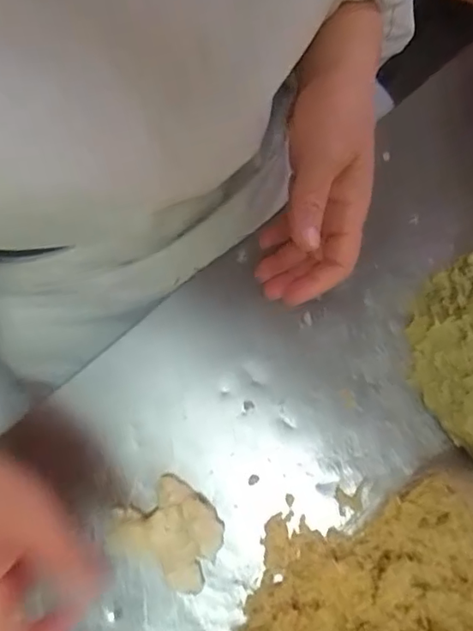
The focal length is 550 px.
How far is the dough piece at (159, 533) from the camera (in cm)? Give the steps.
Opposite edges: (111, 518), (204, 580)
True size: about 7.7 cm
Apparent size = sqrt((204 - 111)^2 + (580 - 518)^2) = 112 px
Depth = focal length * true size / apparent size = 550 * 7.7 / 112 = 37.8 cm
